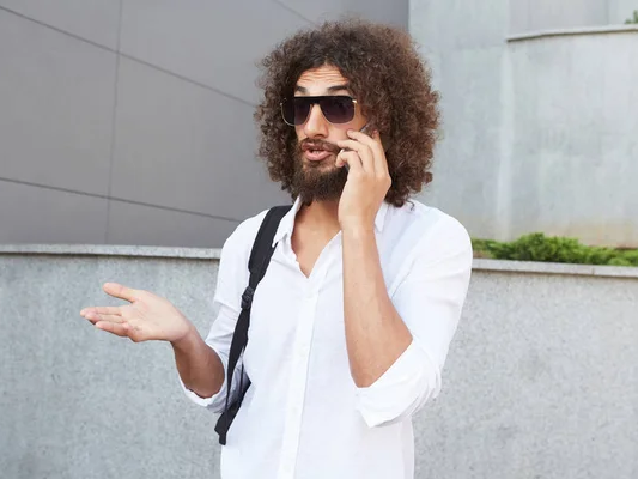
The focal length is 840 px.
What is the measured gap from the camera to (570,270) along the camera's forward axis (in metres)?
4.68

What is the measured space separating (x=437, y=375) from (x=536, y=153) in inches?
357

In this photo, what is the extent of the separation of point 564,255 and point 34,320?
3968mm

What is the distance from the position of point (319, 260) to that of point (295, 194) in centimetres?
35

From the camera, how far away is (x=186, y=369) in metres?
2.02

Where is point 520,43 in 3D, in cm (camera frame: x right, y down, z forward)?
(258, -251, 1074)

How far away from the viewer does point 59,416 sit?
4.86m

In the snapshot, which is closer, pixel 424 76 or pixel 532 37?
pixel 424 76

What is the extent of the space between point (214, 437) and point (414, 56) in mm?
2862

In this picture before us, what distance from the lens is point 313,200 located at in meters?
2.15

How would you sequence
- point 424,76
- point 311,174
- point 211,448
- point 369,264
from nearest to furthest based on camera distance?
point 369,264, point 311,174, point 424,76, point 211,448

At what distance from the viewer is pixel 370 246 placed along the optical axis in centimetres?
178

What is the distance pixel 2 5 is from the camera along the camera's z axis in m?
5.76

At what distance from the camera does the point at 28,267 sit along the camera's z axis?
4.95m

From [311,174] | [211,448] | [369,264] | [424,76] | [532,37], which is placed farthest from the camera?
[532,37]

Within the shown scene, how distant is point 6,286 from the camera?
4975 mm

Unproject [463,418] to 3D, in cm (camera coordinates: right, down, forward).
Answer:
(79, 97, 456)

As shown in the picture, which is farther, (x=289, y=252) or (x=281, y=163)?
(x=281, y=163)

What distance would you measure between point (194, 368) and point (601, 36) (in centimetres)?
945

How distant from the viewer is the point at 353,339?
1.69 meters

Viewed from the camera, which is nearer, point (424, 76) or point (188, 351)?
point (188, 351)

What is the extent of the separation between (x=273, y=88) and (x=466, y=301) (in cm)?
239

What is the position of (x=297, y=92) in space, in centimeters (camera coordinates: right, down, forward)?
(-6, -38, 217)
